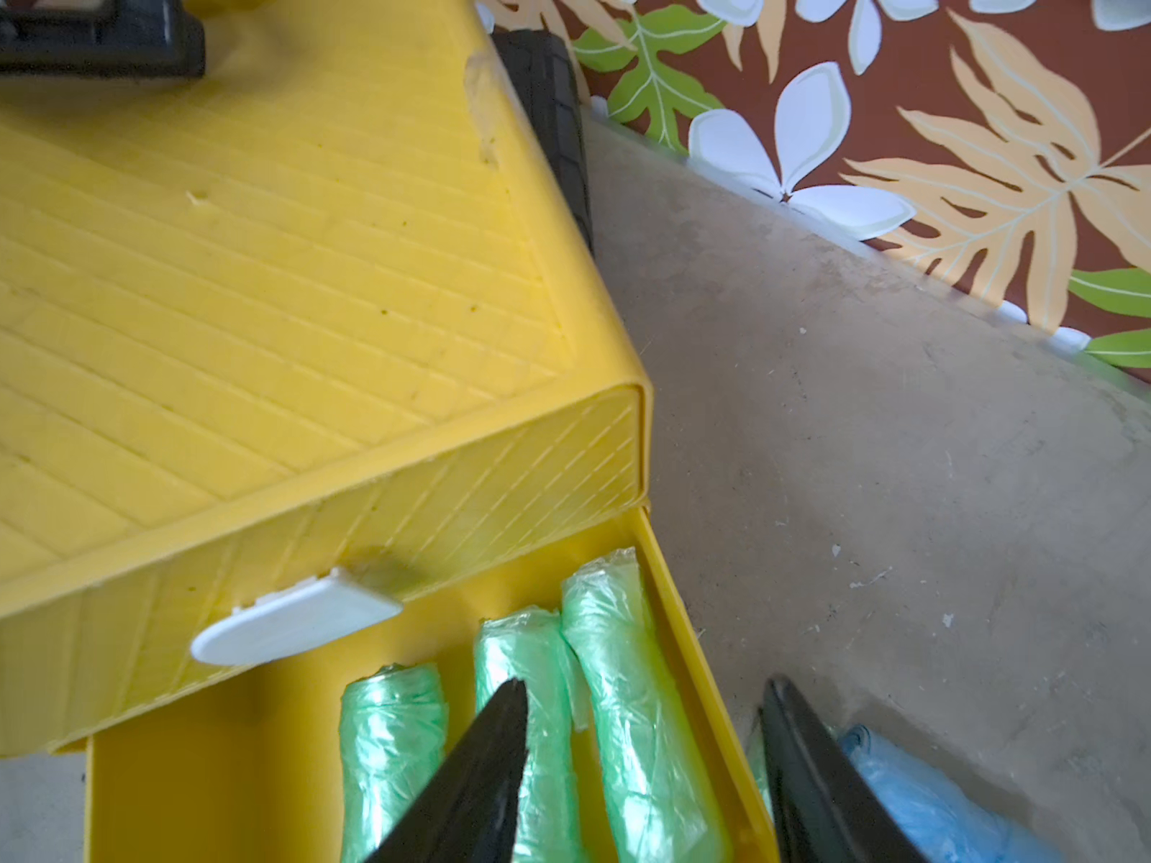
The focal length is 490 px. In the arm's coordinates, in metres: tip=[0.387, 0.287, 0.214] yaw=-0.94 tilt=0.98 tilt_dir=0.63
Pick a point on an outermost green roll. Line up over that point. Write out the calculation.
Outermost green roll: at (631, 673)
Going straight down, the gripper lands at: (644, 716)
Gap right in the picture ≈ -0.006 m
Gap up in the picture ≈ 0.013 m
Picture right, in the arm's axes = (cos(yaw), sin(yaw)) = (cos(-0.94), sin(-0.94)) = (0.590, -0.808)
Picture up, in the arm's axes = (-sin(yaw), cos(yaw)) = (0.808, 0.590)
Move = gap right × picture right + gap up × picture up = -0.006 × (0.590, -0.808) + 0.013 × (0.808, 0.590) = (0.007, 0.013) m
New position = tip + move = (0.387, 0.287) + (0.007, 0.013) = (0.394, 0.300) m
Length of the move = √(0.007² + 0.013²) = 0.015 m
Lined up before moving (within 0.02 m)? 0.015 < 0.02, so yes
